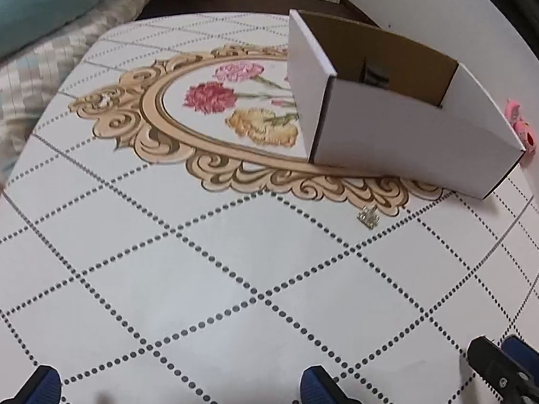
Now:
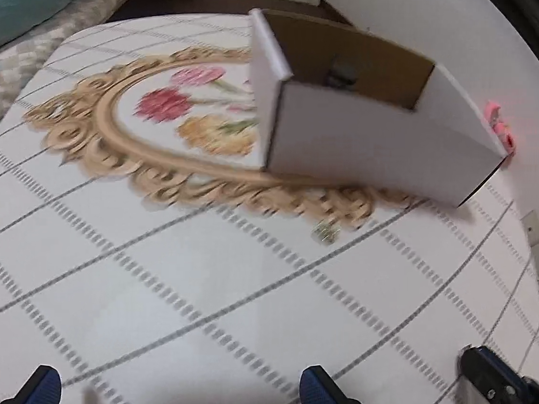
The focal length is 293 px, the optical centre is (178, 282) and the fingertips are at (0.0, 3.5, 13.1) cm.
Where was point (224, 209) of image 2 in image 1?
[275, 195]
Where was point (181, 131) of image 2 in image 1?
[229, 122]
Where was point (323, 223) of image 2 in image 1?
[364, 210]
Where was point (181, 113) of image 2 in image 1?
[227, 105]
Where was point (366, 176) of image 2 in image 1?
[400, 169]
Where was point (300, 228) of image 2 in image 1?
[344, 214]
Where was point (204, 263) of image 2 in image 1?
[259, 243]
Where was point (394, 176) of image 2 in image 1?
[425, 169]
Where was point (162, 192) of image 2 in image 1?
[215, 177]
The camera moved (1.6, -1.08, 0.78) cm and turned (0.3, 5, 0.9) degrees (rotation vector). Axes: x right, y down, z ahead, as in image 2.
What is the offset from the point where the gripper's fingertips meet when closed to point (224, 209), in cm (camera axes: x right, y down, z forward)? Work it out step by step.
Match in image 1: (275, 195)
Lens distortion: too large to triangulate
Depth by eye ≈ 15.8 cm
Right of the camera ≈ 2.6 cm
Down from the camera ≈ -4.1 cm
Offset = (right, down, depth) − fingertips = (2.6, -4.1, 15.8) − (0.0, 3.5, 13.1) = (2.6, -7.6, 2.7) cm
Between the fingers? no
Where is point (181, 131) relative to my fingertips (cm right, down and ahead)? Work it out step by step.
Match in image 1: (229, 122)
Lens distortion: too large to triangulate
Depth by eye ≈ 18.2 cm
Right of the camera ≈ 0.2 cm
Down from the camera ≈ -10.4 cm
Offset = (right, down, depth) − fingertips = (0.2, -10.4, 18.2) − (0.0, 3.5, 13.1) = (0.2, -13.9, 5.1) cm
Between the fingers? no
